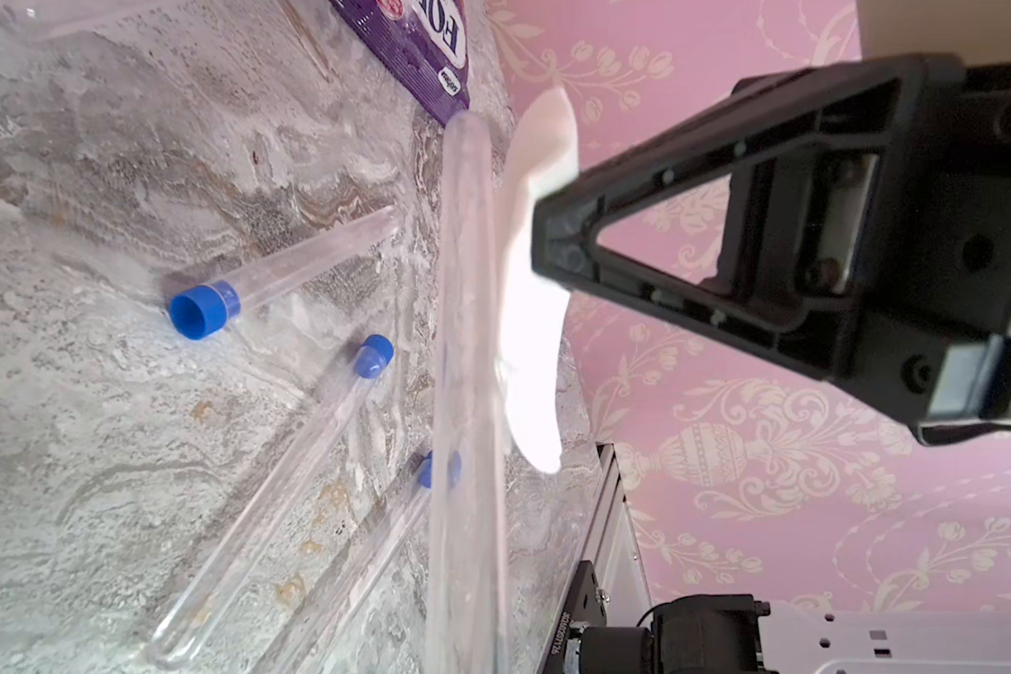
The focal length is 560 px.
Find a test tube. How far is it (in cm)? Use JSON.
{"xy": [192, 619], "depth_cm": 17.9}
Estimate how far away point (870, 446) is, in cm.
61.6
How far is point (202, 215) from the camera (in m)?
0.21
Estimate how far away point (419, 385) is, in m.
0.32
